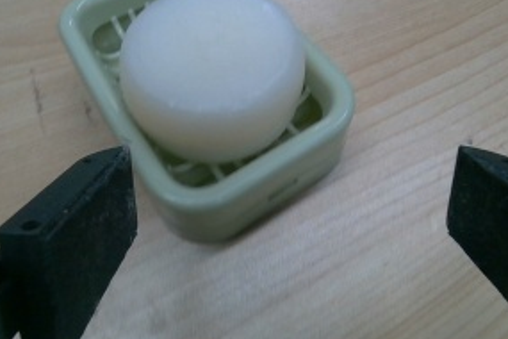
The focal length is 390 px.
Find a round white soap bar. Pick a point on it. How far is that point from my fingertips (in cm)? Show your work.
Where the fingertips would meet: pixel (284, 170), depth: about 11.4 cm
Round white soap bar: pixel (213, 49), depth: about 13.1 cm
Ahead = object depth - fingertip depth = 13.1 - 11.4 = 1.7 cm
Right of the fingertips: about -2.3 cm
Down from the fingertips: about -4.0 cm
Distance = sqrt(ahead^2 + right^2 + down^2) = sqrt(1.7^2 + (-2.3)^2 + (-4.0)^2) = 4.9 cm
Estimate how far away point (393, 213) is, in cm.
15.6
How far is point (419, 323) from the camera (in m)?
0.136
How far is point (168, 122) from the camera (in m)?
0.125
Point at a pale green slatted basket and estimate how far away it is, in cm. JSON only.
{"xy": [213, 197], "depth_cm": 12.4}
